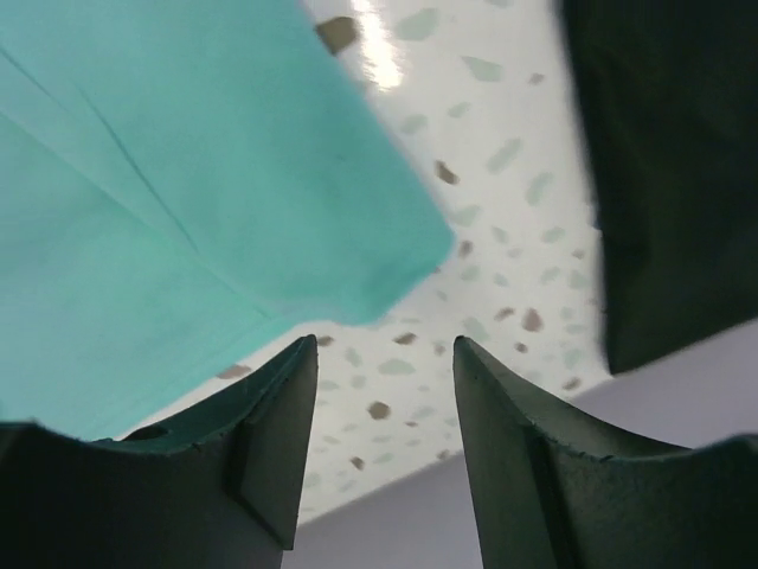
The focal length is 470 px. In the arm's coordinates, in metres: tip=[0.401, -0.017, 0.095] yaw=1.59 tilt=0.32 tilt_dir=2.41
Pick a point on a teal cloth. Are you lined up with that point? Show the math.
Teal cloth: pixel (209, 196)
Where the gripper would land: (343, 219)
Gap right in the image ≈ -0.057 m
Gap up in the image ≈ 0.017 m
Image right, in the arm's axes = (cos(yaw), sin(yaw)) = (cos(1.59), sin(1.59)) = (-0.019, 1.000)
Image up, in the arm's axes = (-sin(yaw), cos(yaw)) = (-1.000, -0.019)
Move = gap right × image right + gap up × image up = -0.057 × (-0.019, 1.000) + 0.017 × (-1.000, -0.019) = (-0.016, -0.057) m
Target = tip + move = (0.401, -0.017) + (-0.016, -0.057) = (0.385, -0.074) m
Length of the move = √((-0.016)² + (-0.057)²) = 0.059 m
Lined up (within 0.02 m)? 0.059 ≥ 0.02, so no
